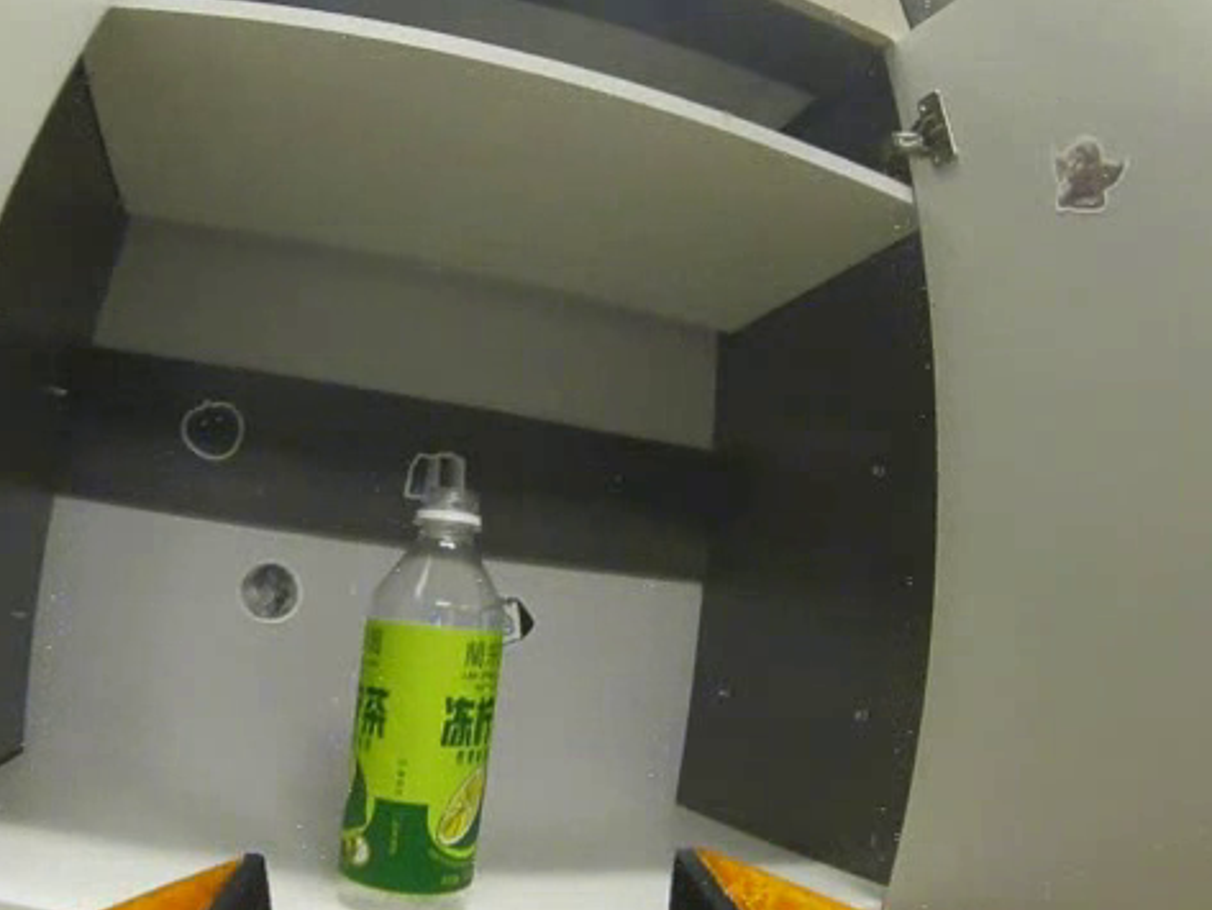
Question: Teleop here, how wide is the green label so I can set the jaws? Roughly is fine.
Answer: 5 cm

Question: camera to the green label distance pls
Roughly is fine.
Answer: 31 cm

